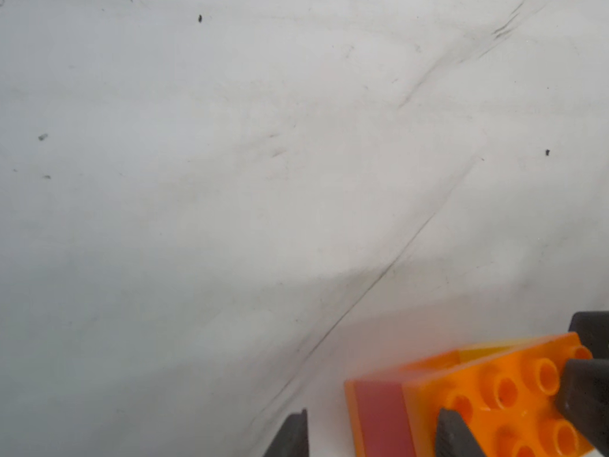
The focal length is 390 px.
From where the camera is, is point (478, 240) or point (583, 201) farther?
point (583, 201)

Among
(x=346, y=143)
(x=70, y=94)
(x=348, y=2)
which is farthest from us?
(x=348, y=2)

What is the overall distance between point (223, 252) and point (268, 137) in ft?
0.165

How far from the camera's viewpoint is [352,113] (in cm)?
18.7

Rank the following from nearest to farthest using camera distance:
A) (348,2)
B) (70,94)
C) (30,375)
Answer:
(30,375) → (70,94) → (348,2)

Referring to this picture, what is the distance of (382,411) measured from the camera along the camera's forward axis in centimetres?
11.9

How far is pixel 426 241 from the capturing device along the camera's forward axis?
0.582 feet

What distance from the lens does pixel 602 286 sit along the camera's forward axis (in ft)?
0.654

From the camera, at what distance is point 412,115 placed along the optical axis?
0.645 feet

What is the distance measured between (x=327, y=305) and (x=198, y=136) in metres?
0.081

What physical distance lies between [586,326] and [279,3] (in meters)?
0.198

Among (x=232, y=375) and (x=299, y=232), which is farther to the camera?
(x=299, y=232)

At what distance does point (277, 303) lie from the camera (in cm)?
15.3

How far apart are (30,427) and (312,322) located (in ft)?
0.281

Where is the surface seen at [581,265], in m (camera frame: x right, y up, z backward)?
(0.159, -0.020, -0.199)

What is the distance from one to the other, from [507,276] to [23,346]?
19.1 centimetres

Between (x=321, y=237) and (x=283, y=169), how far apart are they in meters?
0.032

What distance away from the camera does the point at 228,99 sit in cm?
17.2

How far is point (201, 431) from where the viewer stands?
5.35 inches

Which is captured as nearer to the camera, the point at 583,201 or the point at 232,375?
the point at 232,375

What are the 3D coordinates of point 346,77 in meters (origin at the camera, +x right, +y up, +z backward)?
(0.022, 0.071, -0.192)

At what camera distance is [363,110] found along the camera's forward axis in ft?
0.621

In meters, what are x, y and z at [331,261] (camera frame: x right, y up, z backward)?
(0.013, -0.013, -0.163)
